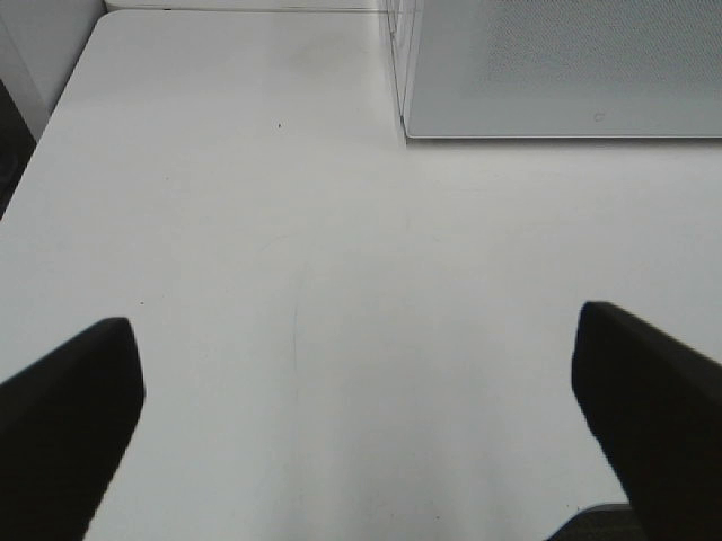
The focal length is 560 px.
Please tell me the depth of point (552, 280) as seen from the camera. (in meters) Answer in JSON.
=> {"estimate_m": 0.456}
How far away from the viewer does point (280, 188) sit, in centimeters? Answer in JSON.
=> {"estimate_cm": 51.6}
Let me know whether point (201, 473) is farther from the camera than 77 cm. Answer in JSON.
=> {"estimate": false}
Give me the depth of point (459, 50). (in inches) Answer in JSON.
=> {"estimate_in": 18.3}
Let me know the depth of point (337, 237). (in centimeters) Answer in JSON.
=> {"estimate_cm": 48.0}
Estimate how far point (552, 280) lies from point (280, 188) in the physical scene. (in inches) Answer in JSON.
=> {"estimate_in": 9.9}
